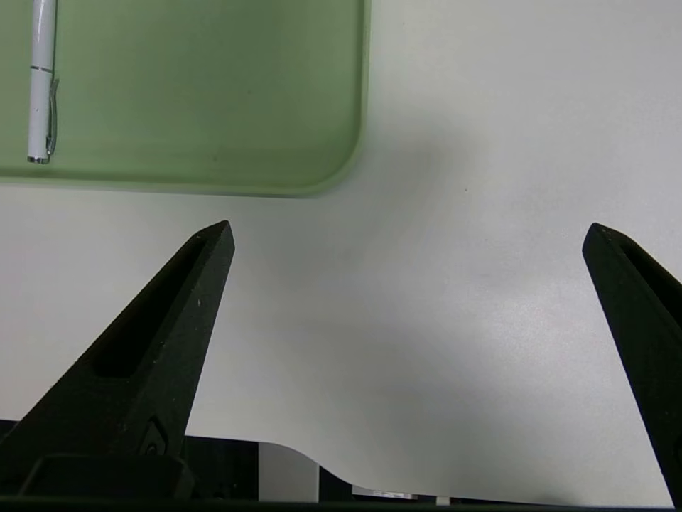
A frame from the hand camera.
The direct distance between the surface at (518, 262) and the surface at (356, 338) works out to 9.5 centimetres.
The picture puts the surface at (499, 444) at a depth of 24.9 centimetres.
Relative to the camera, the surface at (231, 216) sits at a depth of 25.3 centimetres.
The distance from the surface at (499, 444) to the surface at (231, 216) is 19.2 centimetres.
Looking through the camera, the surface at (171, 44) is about 24.4 centimetres away.
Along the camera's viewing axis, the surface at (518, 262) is 23.6 centimetres out.
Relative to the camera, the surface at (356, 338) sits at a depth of 25.2 centimetres.
